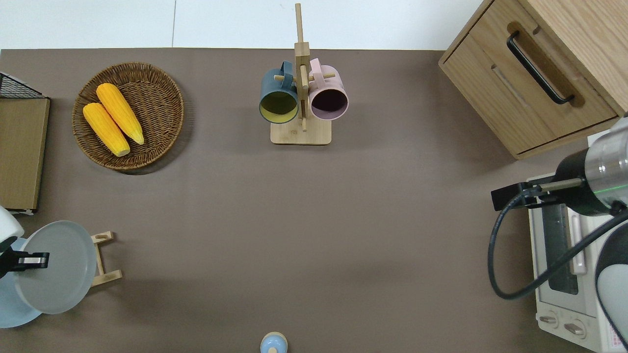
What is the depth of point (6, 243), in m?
0.493
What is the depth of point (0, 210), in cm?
49.9
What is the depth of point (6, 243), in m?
0.492
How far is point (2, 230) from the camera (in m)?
0.488
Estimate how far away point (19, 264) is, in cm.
55.9
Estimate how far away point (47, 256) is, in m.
0.594
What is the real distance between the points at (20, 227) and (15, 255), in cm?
8.6
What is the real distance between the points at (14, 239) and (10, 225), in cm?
2.3
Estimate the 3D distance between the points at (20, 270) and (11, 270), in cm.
2.4
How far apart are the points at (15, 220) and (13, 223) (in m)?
0.007
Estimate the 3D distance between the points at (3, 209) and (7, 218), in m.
0.019
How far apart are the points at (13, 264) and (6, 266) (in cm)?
1.4
